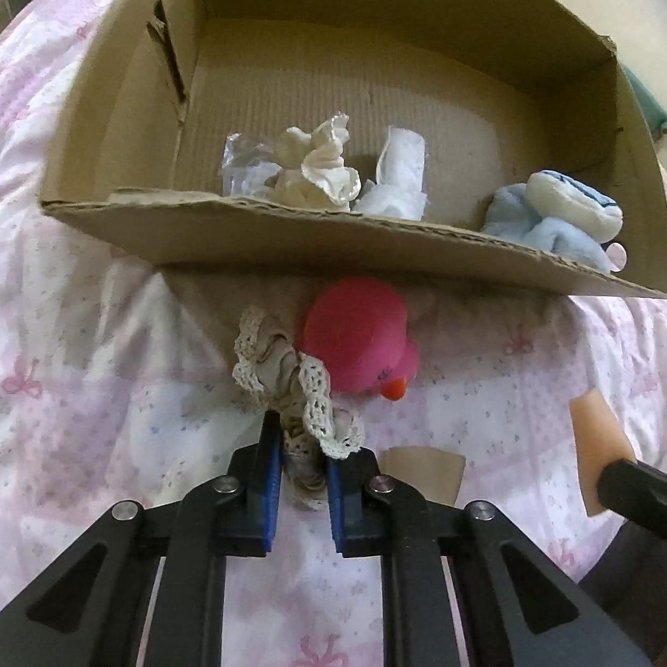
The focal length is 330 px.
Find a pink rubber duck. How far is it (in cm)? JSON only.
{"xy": [360, 338], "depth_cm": 11.1}
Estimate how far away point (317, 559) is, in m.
0.112
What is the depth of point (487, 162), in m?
0.173
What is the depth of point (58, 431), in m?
0.109
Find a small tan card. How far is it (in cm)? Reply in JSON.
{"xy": [425, 473], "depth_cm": 12.9}
